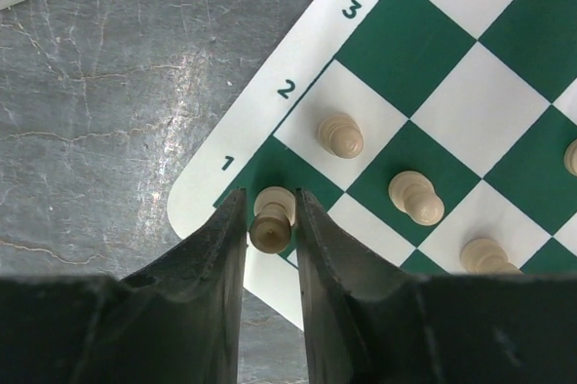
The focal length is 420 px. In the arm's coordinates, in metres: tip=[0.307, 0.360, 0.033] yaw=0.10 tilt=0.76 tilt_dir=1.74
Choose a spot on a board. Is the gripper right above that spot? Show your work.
Board: pixel (491, 32)
Going straight down, the gripper lands at: (270, 200)
Gap right in the image ≈ 0.079 m
Gap up in the image ≈ 0.059 m
Image right, in the arm's axes = (cos(yaw), sin(yaw)) = (cos(0.10), sin(0.10)) = (0.995, 0.100)
Image up, in the arm's axes = (-sin(yaw), cos(yaw)) = (-0.100, 0.995)
Move = gap right * image right + gap up * image up = 0.079 * (0.995, 0.100) + 0.059 * (-0.100, 0.995) = (0.073, 0.067) m
New position = tip + move = (0.307, 0.360) + (0.073, 0.067) = (0.380, 0.427) m
Distance to move = sqrt(0.073^2 + 0.067^2) = 0.099 m
Lined up (within 0.02 m)? 0.099 >= 0.02, so no
